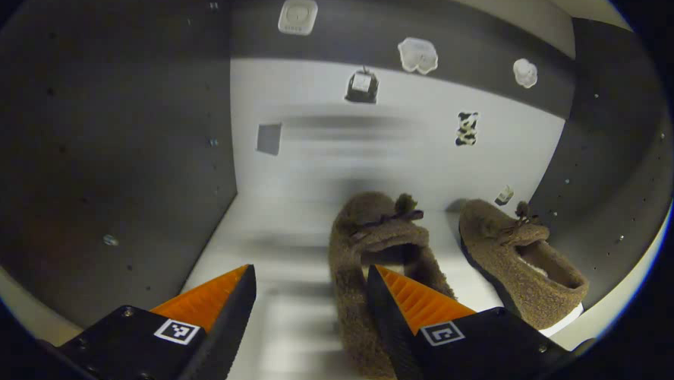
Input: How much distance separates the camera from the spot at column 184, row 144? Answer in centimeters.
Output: 16.1 cm
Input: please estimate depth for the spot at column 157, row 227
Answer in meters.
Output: 0.133 m
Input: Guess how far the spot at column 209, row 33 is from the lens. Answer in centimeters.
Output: 14.9 cm
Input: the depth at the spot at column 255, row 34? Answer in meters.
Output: 0.190 m
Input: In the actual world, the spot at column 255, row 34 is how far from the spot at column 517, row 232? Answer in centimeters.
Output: 34.8 cm
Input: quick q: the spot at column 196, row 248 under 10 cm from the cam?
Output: no
